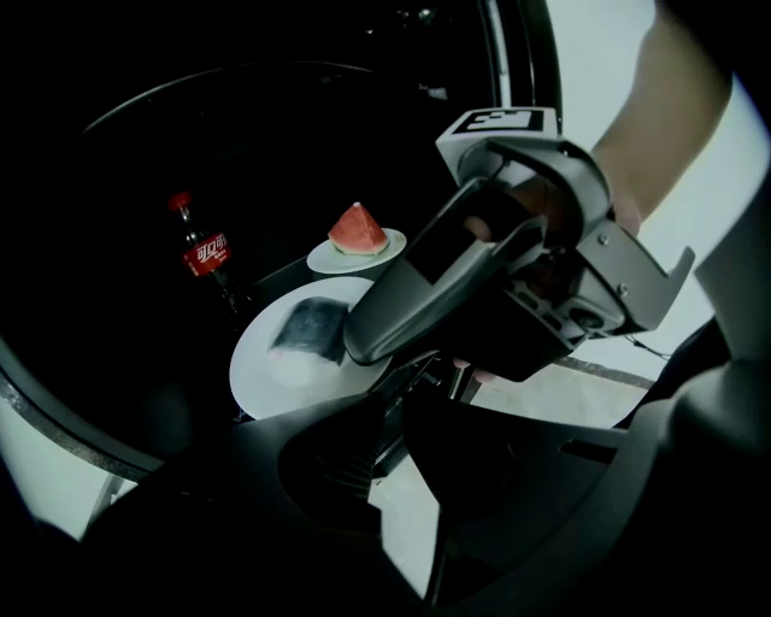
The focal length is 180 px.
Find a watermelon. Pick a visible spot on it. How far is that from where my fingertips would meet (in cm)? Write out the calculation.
Where the fingertips would meet: pixel (400, 390), depth ≈ 11.0 cm
Watermelon: pixel (357, 229), depth ≈ 22.3 cm
Ahead = object depth - fingertip depth = 22.3 - 11.0 = 11.3 cm
Right of the fingertips ≈ -4.8 cm
Down from the fingertips ≈ -15.3 cm
Distance = √(ahead² + right² + down²) = √(11.3² + (-4.8)² + (-15.3)²) = 19.6 cm
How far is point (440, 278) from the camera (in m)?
0.082
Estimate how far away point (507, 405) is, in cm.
61.7
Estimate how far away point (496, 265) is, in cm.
8.4
